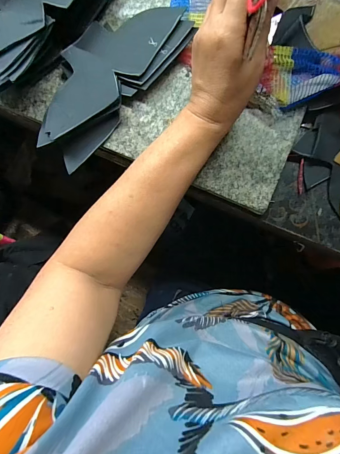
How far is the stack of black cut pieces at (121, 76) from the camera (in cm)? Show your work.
Opposite edges: (158, 7), (38, 147)
Real size ≈ 21.3 cm
Size in the image = √((158 - 38)² + (147 - 7)²) = 184 px
Focal length ≈ 280 px
Distance = focal length × real size / size in the image = 280 × 21.3 / 184 = 32.4 cm
